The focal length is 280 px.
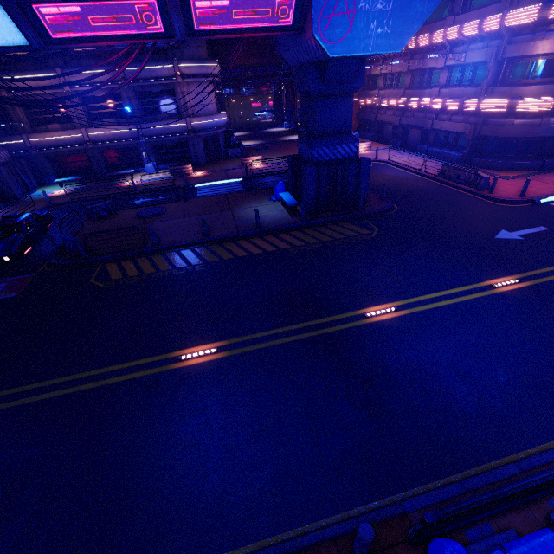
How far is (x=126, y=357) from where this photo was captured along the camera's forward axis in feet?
28.7

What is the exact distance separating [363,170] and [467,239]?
6.78 meters

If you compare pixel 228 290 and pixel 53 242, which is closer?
pixel 228 290

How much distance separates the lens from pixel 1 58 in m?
21.7

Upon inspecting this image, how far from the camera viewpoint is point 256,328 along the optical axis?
941 cm

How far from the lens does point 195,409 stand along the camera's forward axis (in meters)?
7.14

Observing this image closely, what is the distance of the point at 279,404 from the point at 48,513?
5100mm

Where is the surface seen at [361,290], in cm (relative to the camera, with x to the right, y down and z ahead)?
(326, 52, 1070)

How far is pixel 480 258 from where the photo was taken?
39.0 feet

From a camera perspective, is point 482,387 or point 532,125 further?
point 532,125

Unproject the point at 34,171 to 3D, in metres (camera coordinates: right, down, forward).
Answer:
(-24.76, -10.73, 28.25)

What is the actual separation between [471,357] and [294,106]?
176 ft

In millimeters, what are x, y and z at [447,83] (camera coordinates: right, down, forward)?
(14728, -16752, 23984)

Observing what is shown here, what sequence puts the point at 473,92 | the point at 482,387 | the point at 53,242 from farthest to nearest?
1. the point at 473,92
2. the point at 53,242
3. the point at 482,387

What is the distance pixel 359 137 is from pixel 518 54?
2122 cm

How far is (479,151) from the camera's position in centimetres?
2203

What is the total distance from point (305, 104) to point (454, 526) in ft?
60.5

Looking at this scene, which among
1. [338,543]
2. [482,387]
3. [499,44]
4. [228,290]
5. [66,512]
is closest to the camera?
[338,543]

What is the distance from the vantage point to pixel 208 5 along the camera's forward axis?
32.7ft

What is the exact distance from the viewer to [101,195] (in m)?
23.8

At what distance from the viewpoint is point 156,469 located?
6.05 m

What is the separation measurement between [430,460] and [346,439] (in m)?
1.72

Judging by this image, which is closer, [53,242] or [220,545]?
[220,545]
